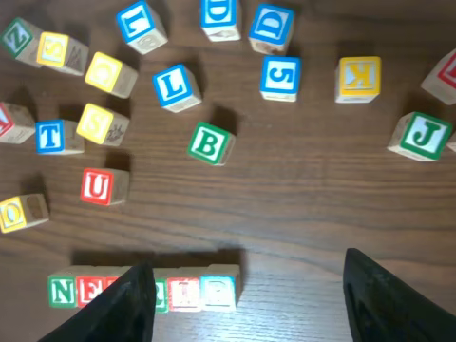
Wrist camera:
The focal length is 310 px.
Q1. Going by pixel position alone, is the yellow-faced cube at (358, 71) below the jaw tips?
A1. No.

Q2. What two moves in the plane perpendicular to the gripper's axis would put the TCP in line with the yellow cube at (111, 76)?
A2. Left 11.8 cm, then up 3.2 cm.

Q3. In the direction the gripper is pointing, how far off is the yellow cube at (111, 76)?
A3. 21.6 cm.

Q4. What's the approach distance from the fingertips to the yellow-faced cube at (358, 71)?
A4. 18.0 cm.

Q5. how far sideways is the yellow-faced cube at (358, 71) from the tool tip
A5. Right 9.2 cm.

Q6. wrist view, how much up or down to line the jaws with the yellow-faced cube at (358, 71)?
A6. Up 4.1 cm.

